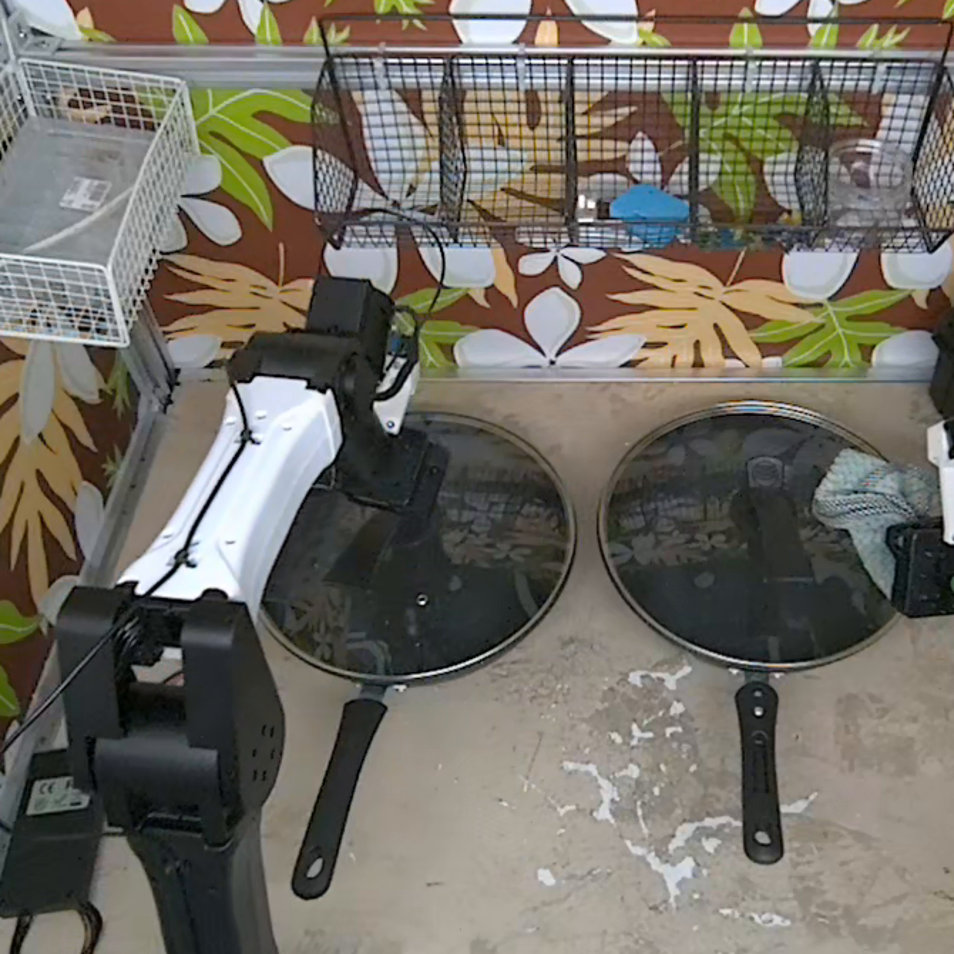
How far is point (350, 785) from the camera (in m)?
0.819
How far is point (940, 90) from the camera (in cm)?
93.6
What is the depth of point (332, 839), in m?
0.785
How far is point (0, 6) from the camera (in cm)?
90.2
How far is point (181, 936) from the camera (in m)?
0.592
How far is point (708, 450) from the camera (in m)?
1.198
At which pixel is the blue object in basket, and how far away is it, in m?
(654, 212), 0.962 m
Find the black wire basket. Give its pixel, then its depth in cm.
(573, 131), 99.7 cm
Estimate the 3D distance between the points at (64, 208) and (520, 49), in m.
0.413
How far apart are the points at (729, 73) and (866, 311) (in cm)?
37.3
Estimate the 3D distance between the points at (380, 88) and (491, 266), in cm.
25.0
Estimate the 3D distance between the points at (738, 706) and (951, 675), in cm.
23.8
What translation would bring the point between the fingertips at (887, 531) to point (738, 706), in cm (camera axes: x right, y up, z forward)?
-11.6, -15.1, 4.0
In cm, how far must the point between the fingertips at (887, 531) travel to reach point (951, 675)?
22.5
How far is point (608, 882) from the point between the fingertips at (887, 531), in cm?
37.0
